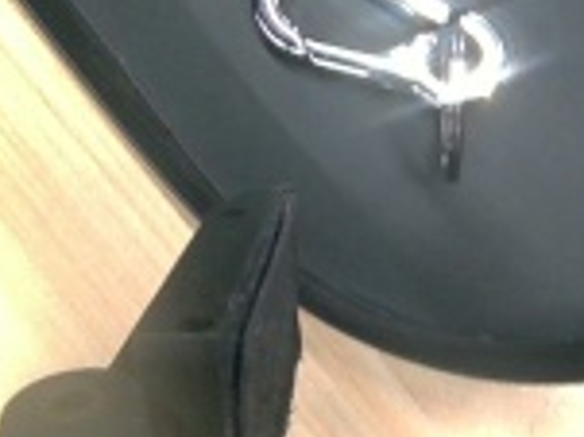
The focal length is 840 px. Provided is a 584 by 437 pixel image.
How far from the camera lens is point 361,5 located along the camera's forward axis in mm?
160

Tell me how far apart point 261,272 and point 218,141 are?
8.3 centimetres

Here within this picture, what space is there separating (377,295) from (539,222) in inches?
1.36

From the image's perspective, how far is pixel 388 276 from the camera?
161mm

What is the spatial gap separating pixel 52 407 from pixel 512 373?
0.088m

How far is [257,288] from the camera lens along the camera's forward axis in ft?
0.266

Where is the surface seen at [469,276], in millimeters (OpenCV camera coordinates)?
(35, 11, 160)

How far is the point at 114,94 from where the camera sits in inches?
6.51

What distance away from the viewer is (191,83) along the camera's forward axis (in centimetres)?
16.4

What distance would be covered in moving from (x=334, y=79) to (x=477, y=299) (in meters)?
0.051

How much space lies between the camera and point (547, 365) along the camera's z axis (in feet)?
0.463

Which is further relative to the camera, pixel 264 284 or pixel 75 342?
pixel 75 342

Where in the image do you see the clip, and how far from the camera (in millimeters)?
[369, 29], 160 millimeters

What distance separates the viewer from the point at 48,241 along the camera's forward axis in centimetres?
16.8

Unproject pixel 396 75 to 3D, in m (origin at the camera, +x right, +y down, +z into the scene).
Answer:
(0.020, -0.027, 0.158)

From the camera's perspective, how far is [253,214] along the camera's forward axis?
0.311ft

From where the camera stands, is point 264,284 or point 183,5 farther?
point 183,5
